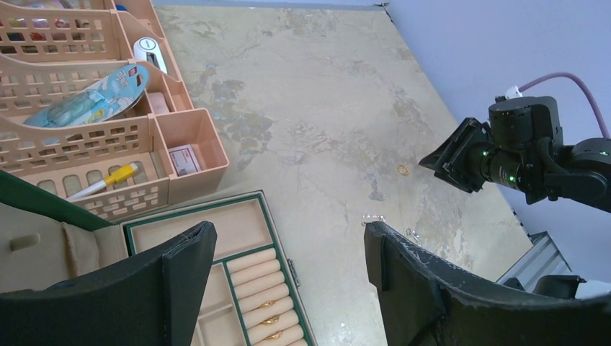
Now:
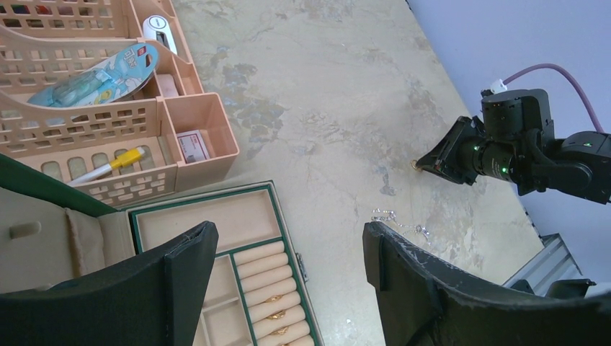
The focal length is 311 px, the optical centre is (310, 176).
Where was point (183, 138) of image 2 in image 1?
[175, 153]
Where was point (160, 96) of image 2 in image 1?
[151, 114]
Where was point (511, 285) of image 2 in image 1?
[503, 284]
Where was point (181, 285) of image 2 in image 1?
on the gripper
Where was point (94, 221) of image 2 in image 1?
[89, 235]
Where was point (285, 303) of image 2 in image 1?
[279, 309]
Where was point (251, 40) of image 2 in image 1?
[239, 57]
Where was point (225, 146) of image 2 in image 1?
[215, 159]
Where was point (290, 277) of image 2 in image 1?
[283, 282]
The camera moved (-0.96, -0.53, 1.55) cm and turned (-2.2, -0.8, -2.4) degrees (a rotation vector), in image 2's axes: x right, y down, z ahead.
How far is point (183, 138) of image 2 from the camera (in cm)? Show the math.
Same point in image 1: (175, 153)
Lens distortion: small
With the camera's turn undone = (175, 153) rotated by (2.2, 0.8, 2.4) degrees = (181, 136)
Disparity in x = 181 − 183 = -2 px, too small to triangulate
Depth ≈ 40.3 cm
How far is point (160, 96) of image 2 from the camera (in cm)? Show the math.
Same point in image 1: (151, 114)
Lens distortion: small
With the camera's turn undone = (151, 114) rotated by (2.2, 0.8, 2.4) degrees = (158, 95)
Disparity in x = 158 − 160 = -2 px, too small to triangulate
Depth ≈ 33.8 cm
